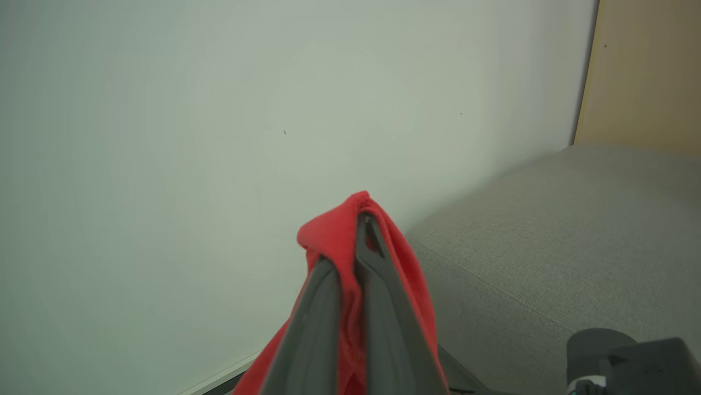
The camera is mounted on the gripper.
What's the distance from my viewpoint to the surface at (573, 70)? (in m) Around 1.126 m.
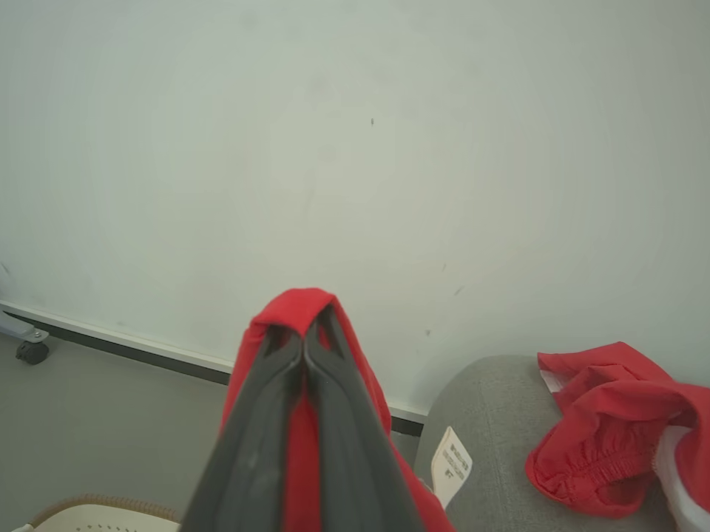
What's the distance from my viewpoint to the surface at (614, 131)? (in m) Around 0.494 m.
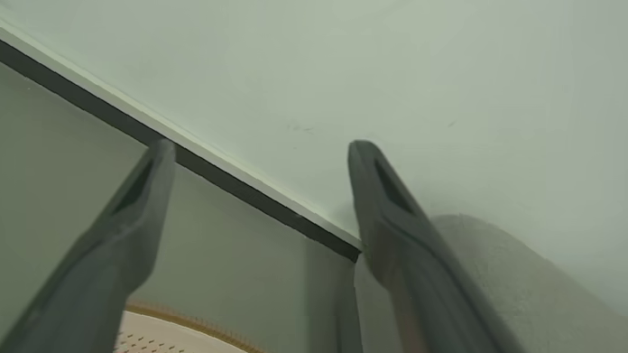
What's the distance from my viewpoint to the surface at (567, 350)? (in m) Around 0.608 m.
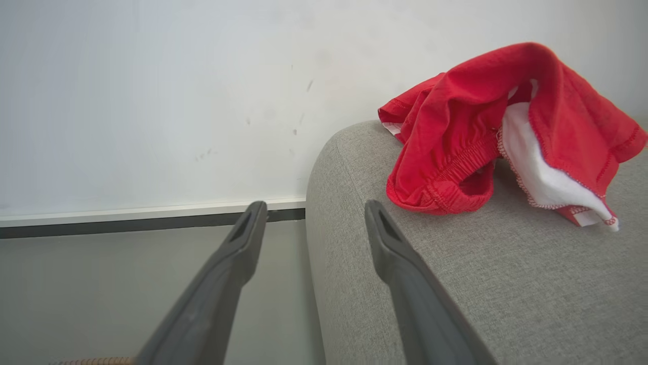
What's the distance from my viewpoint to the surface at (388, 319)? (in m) Around 0.170 m.
